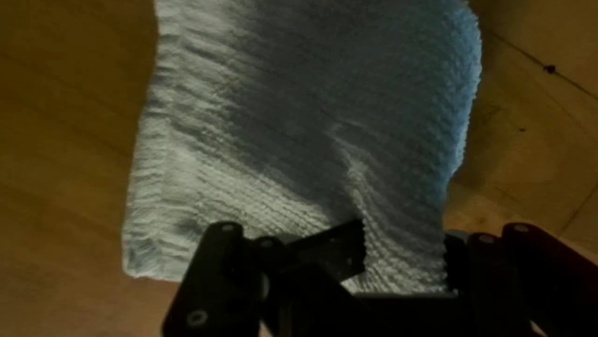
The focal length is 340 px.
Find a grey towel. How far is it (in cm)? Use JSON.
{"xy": [312, 91], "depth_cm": 16.0}
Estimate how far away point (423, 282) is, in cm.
10.3
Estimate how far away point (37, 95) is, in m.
0.175
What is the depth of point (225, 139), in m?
0.169
